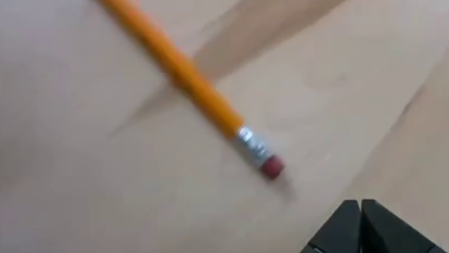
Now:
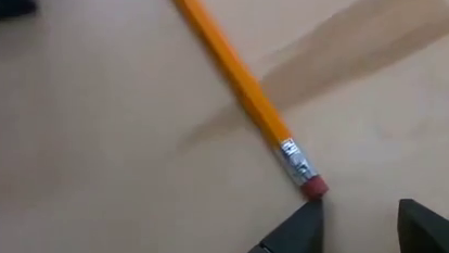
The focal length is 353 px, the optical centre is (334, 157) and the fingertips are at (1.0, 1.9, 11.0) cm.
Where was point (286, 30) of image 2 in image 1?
[207, 8]
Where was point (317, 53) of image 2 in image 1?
[239, 26]
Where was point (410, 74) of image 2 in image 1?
[325, 32]
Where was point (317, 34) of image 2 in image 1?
[236, 8]
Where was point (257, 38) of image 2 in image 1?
[180, 18]
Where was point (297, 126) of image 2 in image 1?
[232, 91]
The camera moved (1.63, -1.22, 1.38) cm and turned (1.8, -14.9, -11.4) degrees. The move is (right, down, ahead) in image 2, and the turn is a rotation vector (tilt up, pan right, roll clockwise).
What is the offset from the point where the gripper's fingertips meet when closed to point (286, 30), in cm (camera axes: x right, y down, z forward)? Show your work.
Same point in image 1: (207, 8)
Lens distortion: small
With the camera's turn undone = (207, 8) rotated by (-1.8, 14.9, 11.4) degrees = (333, 15)
Disparity in x = 333 - 286 = 47 px
Pixels from centre = 333 - 334 = -1 px
Depth = (focal length * move right - pixels from centre * move ahead) / disparity = (353 * 1.63 - (-1) * 1.38) / 47 = (575.39 - (-1.38)) / 47 = 576.77 / 47 = 12.3 cm
Right of the camera = (x - centre x) * depth / focal length = (286 - 334) * 12.3 / 353 = -1.7 cm
Down from the camera = (y - centre y) * depth / focal length = (30 - 157) * 12.3 / 353 = -4.4 cm
From the fingertips = (right, down, depth) - fingertips = (-1.7, -4.4, 12.3) - (1.0, 1.9, 11.0) = (-2.7, -6.3, 1.3) cm
Would closing now pinch that exact spot? no
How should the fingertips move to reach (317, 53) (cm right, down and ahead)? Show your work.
Same point in image 1: (239, 26)
Lens distortion: small
With the camera's turn undone = (239, 26) rotated by (-1.8, 14.9, 11.4) degrees = (358, 35)
Disparity in x = 358 - 317 = 41 px
Pixels from centre = 358 - 334 = 24 px
Depth = (focal length * move right - pixels from centre * move ahead) / disparity = (353 * 1.63 - 24 * 1.38) / 41 = (575.39 - 33.12) / 41 = 542.27 / 41 = 13.2 cm
Right of the camera = (x - centre x) * depth / focal length = (317 - 334) * 13.2 / 353 = -0.6 cm
Down from the camera = (y - centre y) * depth / focal length = (53 - 157) * 13.2 / 353 = -3.9 cm
From the fingertips = (right, down, depth) - fingertips = (-0.6, -3.9, 13.2) - (1.0, 1.9, 11.0) = (-1.6, -5.8, 2.2) cm
Would closing now pinch that exact spot? no
